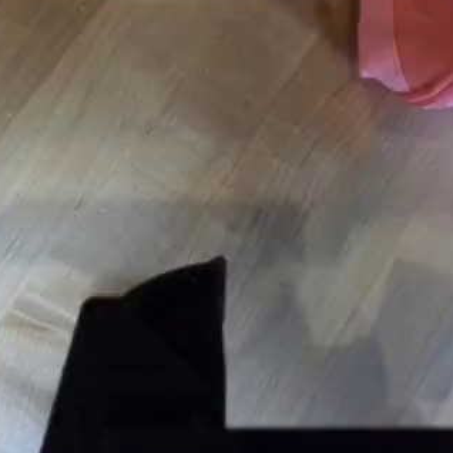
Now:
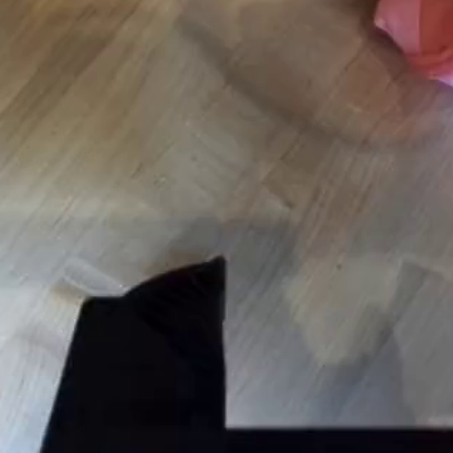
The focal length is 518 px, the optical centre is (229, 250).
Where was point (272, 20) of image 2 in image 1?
[209, 45]
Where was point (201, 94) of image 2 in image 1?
[140, 124]
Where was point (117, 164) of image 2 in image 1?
[59, 198]
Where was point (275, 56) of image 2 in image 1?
[213, 80]
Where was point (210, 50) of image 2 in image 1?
[147, 79]
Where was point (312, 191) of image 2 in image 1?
[253, 212]
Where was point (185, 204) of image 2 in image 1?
[128, 232]
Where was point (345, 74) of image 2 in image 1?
[283, 94]
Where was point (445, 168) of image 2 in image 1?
[386, 181]
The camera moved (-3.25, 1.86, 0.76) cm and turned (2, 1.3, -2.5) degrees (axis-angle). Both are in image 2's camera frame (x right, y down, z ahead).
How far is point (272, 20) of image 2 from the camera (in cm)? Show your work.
Same point in image 1: (209, 45)
Lens distortion: small
Corrected for the turn = (209, 45) rotated by (-2, -1.3, 2.5) degrees = (206, 65)
Shift in x = 206 - 272 = -66 px
Pixels from centre = 206 - 229 = -23 px
Depth = (focal length * move right - pixels from centre * move ahead) / shift = (518 * (-3.25) - (-23) * 0.76) / (-66) = (-1683.5 - (-17.48)) / (-66) = -1666.02 / (-66) = 25.2 cm
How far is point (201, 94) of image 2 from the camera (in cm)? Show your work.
Same point in image 1: (140, 124)
Lens distortion: small
Corrected for the turn = (140, 124) rotated by (-2, -1.3, 2.5) degrees = (134, 139)
Shift in x = 134 - 201 = -67 px
Pixels from centre = 134 - 229 = -95 px
Depth = (focal length * move right - pixels from centre * move ahead) / shift = (518 * (-3.25) - (-95) * 0.76) / (-67) = (-1683.5 - (-72.2)) / (-67) = -1611.3 / (-67) = 24.0 cm
